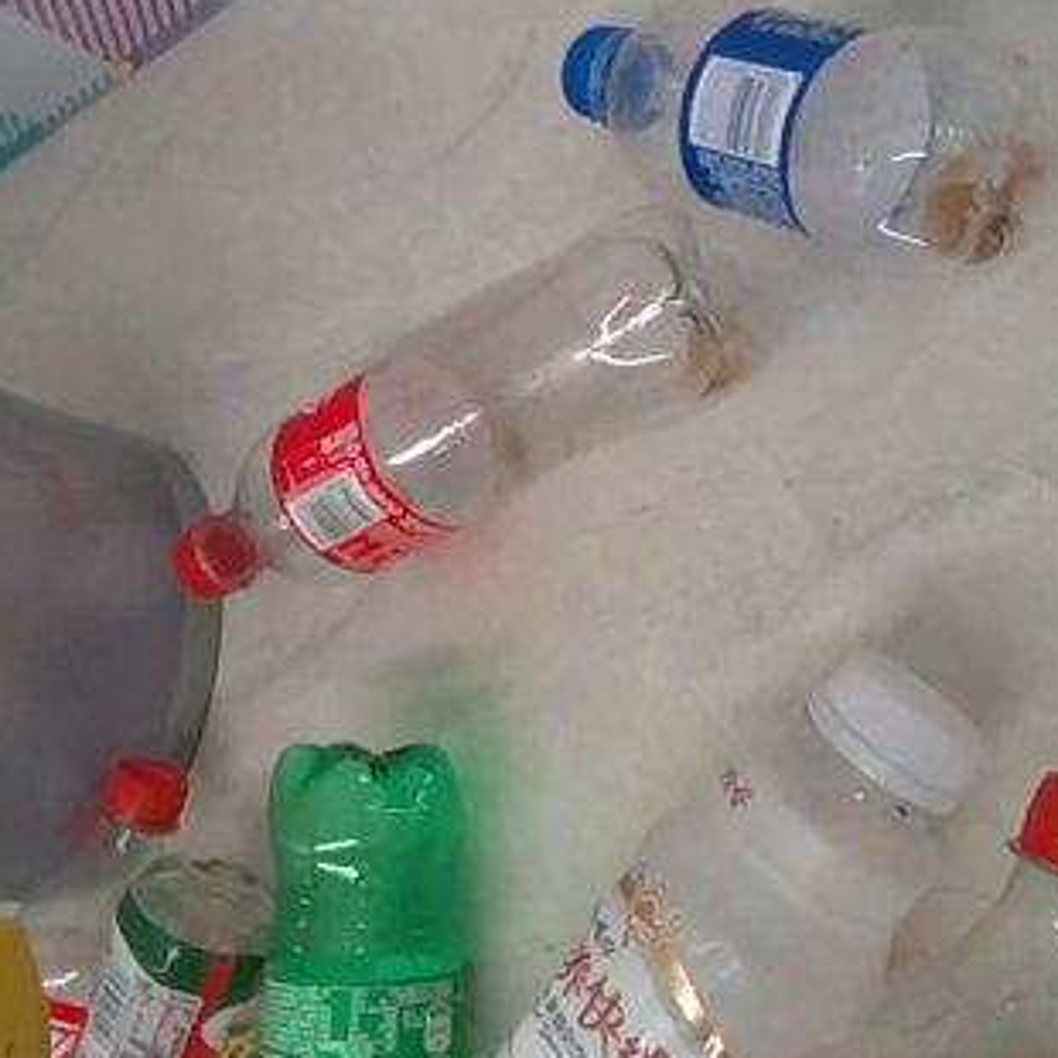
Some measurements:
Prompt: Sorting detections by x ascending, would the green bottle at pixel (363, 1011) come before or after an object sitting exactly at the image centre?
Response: before

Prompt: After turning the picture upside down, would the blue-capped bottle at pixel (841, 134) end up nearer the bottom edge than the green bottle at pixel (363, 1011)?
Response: yes

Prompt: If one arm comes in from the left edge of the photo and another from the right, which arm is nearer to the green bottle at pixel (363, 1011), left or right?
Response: left

